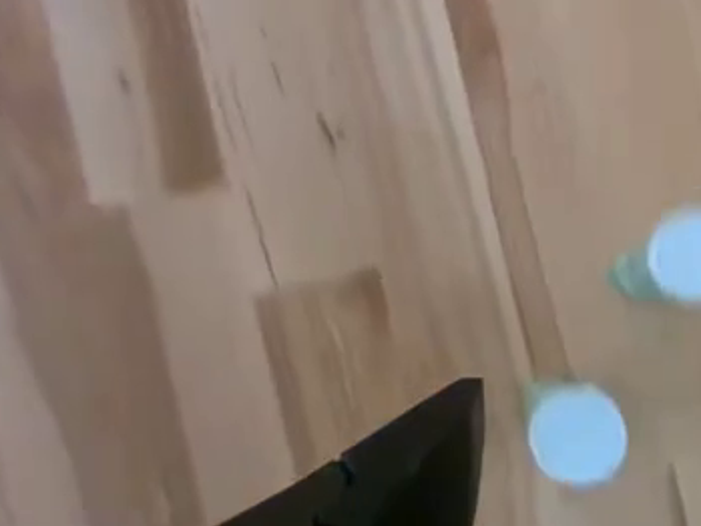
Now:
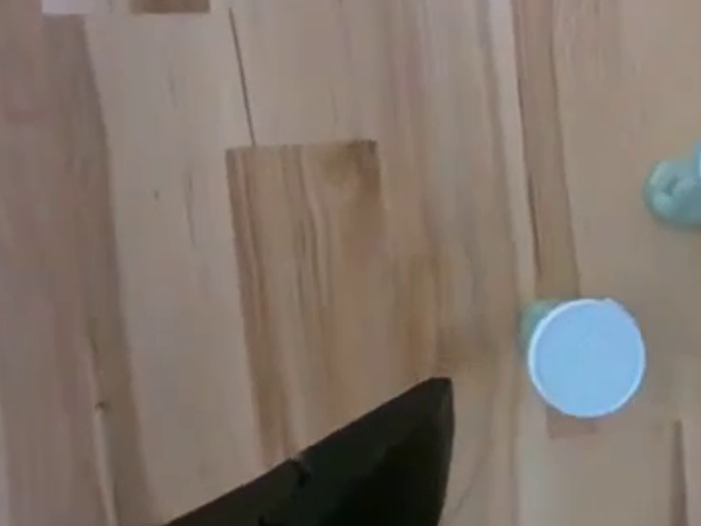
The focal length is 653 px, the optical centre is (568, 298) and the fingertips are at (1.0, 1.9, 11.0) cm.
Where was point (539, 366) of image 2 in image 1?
[539, 448]
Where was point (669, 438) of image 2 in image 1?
[664, 485]
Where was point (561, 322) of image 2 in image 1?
[553, 411]
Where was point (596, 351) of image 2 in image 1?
[584, 431]
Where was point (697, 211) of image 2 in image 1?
[655, 291]
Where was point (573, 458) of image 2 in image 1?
[584, 513]
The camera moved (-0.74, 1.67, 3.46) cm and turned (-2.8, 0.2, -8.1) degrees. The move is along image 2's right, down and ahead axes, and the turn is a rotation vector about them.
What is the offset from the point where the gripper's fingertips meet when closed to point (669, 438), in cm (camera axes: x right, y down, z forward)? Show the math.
Match in image 1: (664, 485)
Lens distortion: small
Corrected for the turn = (664, 485) rotated by (2.8, -0.2, 8.1) degrees = (636, 462)
Shift in x = 636 - 669 = -33 px
Pixels from centre = 636 - 568 = 68 px
Depth = (focal length · move right - pixels from centre · move ahead) / shift = (653 · (-0.74) - 68 · 3.46) / (-33) = (-483.22 - 235.28) / (-33) = -718.5 / (-33) = 21.8 cm
Right of the camera = (x - centre x) · depth / focal length = (669 - 568) · 21.8 / 653 = 3.4 cm
Down from the camera = (y - centre y) · depth / focal length = (438 - 298) · 21.8 / 653 = 4.7 cm
Offset = (right, down, depth) - fingertips = (3.4, 4.7, 21.8) - (1.0, 1.9, 11.0) = (2.4, 2.8, 10.8) cm
Would closing now pinch that exact spot? no
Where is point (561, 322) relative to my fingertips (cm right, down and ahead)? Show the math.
Match in image 1: (553, 411)
Lens distortion: small
Corrected for the turn = (553, 411) rotated by (2.8, -0.2, 8.1) degrees = (537, 375)
Shift in y = 375 - 322 = 53 px
Pixels from centre = 375 - 298 = 77 px
Depth = (focal length · move down - pixels from centre · move ahead) / shift = (653 · 1.67 - 77 · 3.46) / 53 = (1090.51 - 266.42) / 53 = 824.09 / 53 = 15.5 cm
Right of the camera = (x - centre x) · depth / focal length = (561 - 568) · 15.5 / 653 = -0.2 cm
Down from the camera = (y - centre y) · depth / focal length = (322 - 298) · 15.5 / 653 = 0.6 cm
Offset = (right, down, depth) - fingertips = (-0.2, 0.6, 15.5) - (1.0, 1.9, 11.0) = (-1.2, -1.3, 4.5) cm
Would closing now pinch that exact spot? no
